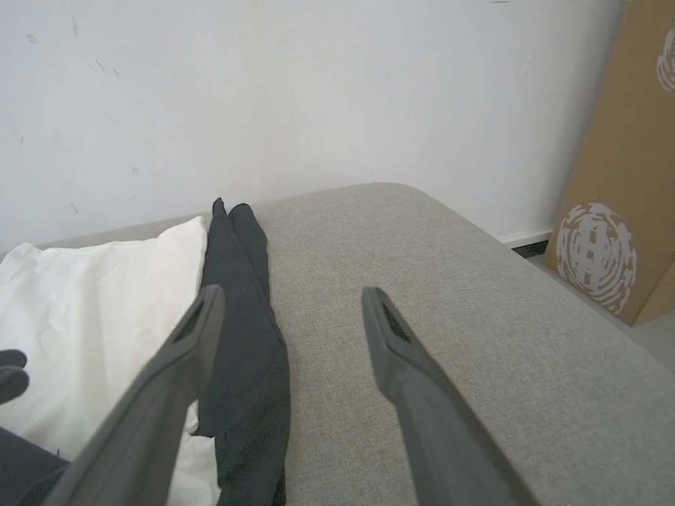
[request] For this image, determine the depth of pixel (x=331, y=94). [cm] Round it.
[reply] 60 cm
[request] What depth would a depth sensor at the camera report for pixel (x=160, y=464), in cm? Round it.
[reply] 6 cm
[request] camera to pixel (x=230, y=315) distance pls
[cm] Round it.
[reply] 27 cm
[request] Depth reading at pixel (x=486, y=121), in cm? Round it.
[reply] 72 cm
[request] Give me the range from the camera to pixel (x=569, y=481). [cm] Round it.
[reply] 19 cm
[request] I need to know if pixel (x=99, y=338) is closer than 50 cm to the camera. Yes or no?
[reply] Yes
